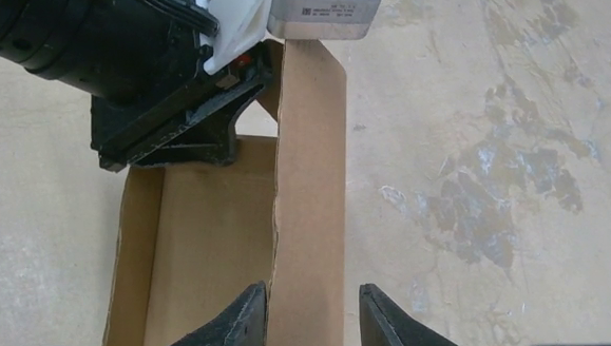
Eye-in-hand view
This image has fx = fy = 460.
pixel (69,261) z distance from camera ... 0.309 meters
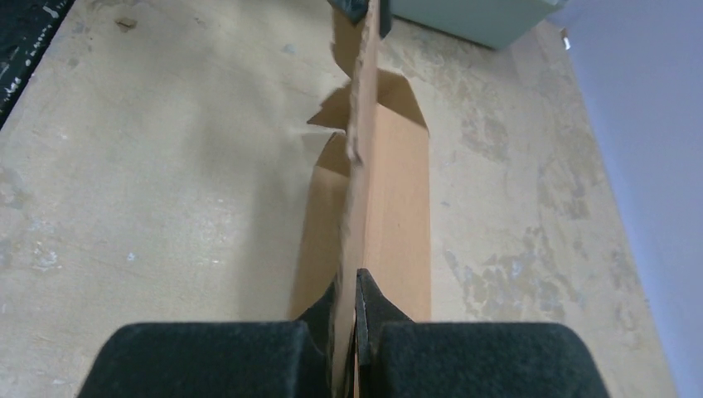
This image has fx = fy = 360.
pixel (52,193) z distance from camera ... 0.238 meters
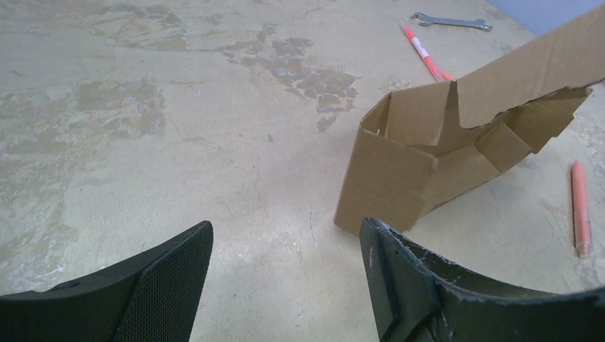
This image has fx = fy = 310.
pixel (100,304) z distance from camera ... 0.063 meters
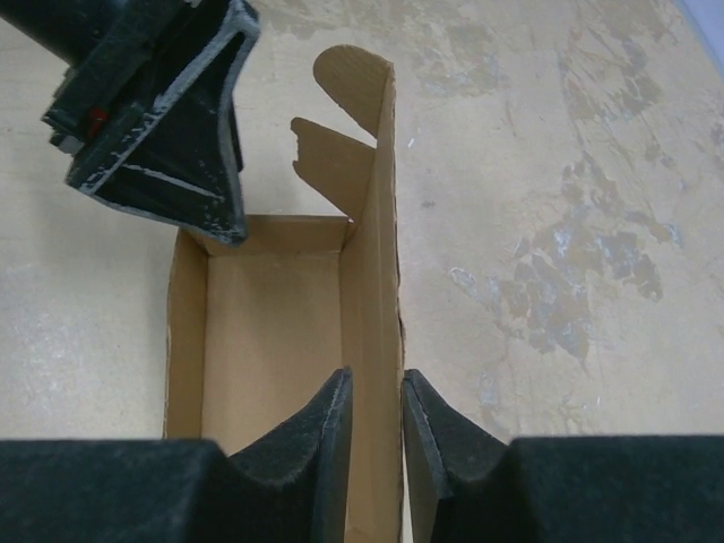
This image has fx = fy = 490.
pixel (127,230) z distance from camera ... 0.332 meters
